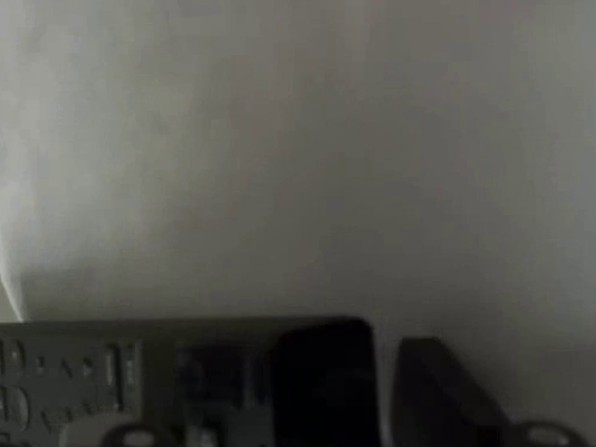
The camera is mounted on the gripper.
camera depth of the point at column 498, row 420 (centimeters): 14
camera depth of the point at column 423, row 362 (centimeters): 16
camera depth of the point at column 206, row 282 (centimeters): 20
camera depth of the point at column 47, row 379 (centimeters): 21
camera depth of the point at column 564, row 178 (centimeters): 17
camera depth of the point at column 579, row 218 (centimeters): 16
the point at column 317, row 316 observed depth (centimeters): 17
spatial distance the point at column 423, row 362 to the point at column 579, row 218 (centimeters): 4
